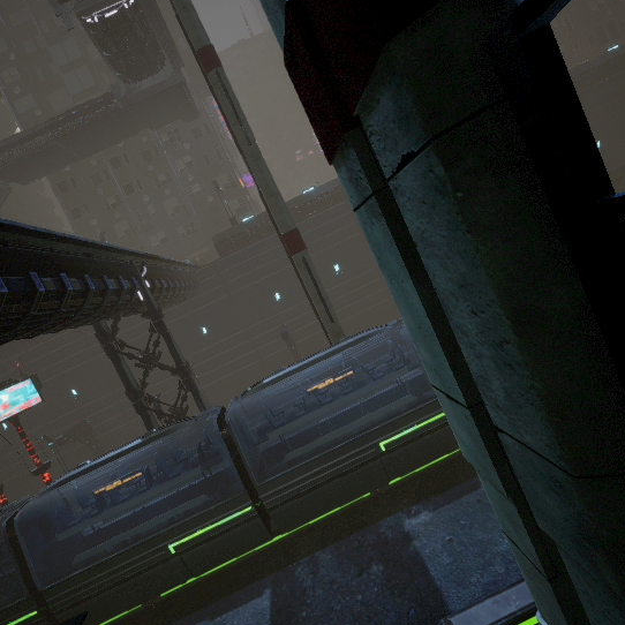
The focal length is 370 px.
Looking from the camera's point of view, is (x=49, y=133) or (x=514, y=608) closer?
(x=514, y=608)

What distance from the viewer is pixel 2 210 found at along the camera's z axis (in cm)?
4056

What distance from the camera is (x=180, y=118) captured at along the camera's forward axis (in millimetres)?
33820

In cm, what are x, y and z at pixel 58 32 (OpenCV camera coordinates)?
(-2559, -2818, 3536)

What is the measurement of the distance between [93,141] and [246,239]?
1625cm

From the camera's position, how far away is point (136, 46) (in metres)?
24.0

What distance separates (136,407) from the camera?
55.4 feet

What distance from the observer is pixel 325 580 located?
12.2 meters

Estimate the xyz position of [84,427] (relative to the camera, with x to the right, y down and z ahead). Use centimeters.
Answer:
(-1820, 911, 2880)

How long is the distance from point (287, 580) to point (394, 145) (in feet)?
48.3

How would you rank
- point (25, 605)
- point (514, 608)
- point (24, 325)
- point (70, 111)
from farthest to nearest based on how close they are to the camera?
point (70, 111), point (25, 605), point (24, 325), point (514, 608)

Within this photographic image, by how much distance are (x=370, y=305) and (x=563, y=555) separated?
93.5 ft

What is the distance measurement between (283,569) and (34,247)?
1328 centimetres

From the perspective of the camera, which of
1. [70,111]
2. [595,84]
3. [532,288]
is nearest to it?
[532,288]

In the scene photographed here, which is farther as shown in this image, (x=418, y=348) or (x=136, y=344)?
(x=136, y=344)

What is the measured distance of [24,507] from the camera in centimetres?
1338

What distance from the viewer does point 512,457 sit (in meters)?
2.85

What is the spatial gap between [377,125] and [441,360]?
2036mm

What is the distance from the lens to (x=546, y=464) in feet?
7.85

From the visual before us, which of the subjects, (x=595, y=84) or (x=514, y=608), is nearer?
(x=514, y=608)

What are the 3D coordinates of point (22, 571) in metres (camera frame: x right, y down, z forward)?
(-10.23, 9.10, 12.71)

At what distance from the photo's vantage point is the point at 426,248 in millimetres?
2575

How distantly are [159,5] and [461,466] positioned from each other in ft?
165
